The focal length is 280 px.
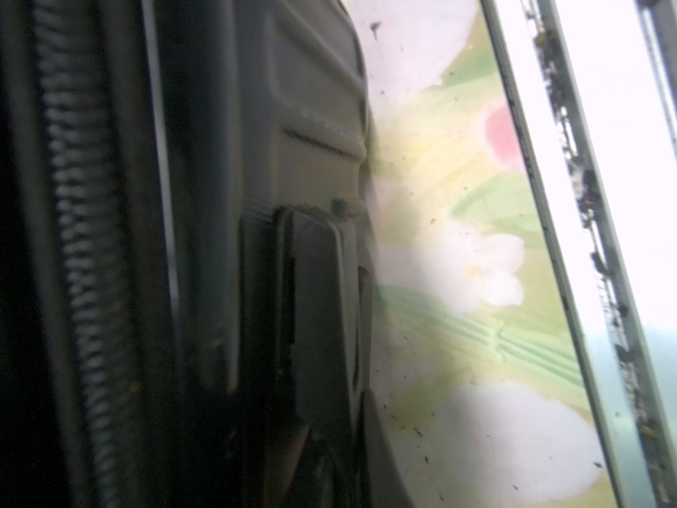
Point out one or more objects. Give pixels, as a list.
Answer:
- zippers (78, 246)

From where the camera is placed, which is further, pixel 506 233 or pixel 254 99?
pixel 506 233

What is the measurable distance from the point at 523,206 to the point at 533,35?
0.064 meters

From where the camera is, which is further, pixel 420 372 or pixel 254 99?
pixel 420 372

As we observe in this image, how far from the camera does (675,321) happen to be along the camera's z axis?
10.4 cm

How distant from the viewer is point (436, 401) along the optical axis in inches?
6.07

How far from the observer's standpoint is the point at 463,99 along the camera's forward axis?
0.413 ft

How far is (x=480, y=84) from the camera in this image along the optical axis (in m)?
0.122

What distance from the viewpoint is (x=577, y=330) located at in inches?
4.69

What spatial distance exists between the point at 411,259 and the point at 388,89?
82 mm

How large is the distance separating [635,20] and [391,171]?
10.0 cm

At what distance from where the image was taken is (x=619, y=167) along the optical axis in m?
0.105

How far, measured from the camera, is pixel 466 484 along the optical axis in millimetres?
153

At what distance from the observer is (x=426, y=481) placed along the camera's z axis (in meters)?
0.164

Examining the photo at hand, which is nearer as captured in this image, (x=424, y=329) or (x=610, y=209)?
(x=610, y=209)

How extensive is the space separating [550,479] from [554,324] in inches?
2.81

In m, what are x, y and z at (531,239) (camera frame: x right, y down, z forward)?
(0.085, -0.006, 0.122)

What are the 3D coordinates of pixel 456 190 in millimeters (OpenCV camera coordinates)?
(57, -28, 133)
